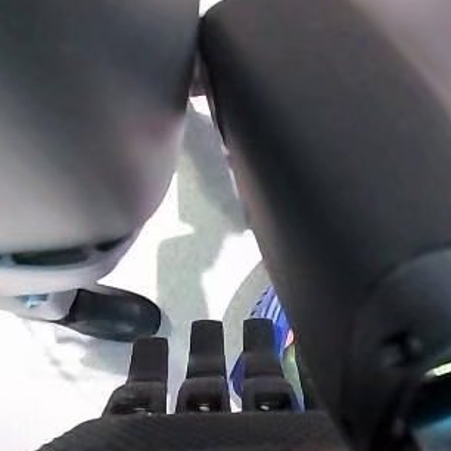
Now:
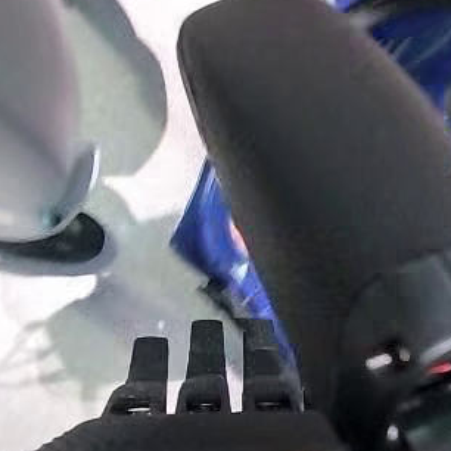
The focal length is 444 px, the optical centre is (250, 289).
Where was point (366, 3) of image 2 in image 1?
hidden
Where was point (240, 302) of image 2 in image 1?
hidden
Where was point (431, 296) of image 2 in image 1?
on the gripper
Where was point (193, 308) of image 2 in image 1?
hidden
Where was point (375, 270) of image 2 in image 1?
on the gripper
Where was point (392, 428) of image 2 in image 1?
on the gripper
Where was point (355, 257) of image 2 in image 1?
on the gripper
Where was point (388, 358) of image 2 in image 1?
on the gripper
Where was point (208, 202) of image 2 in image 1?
hidden
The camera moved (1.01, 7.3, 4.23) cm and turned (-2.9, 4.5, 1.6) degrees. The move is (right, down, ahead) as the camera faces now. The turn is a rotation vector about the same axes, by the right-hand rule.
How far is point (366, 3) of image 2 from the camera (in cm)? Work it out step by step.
Same point in image 1: hidden, so can't triangulate
Depth: about 27.1 cm
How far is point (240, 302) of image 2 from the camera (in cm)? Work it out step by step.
Same point in image 1: hidden, so can't triangulate
Depth: about 24.8 cm
